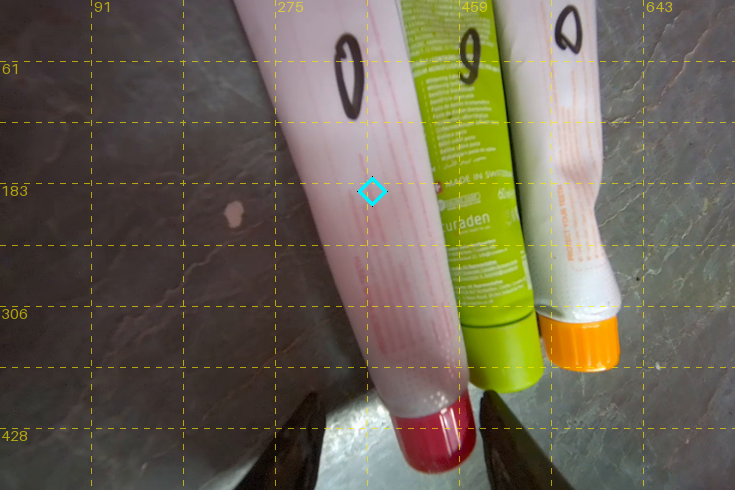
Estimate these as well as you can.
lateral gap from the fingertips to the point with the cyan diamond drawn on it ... 0.3 in to the left.
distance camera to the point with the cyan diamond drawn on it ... 3.2 in.
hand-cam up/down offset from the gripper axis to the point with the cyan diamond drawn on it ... 2.5 in up.
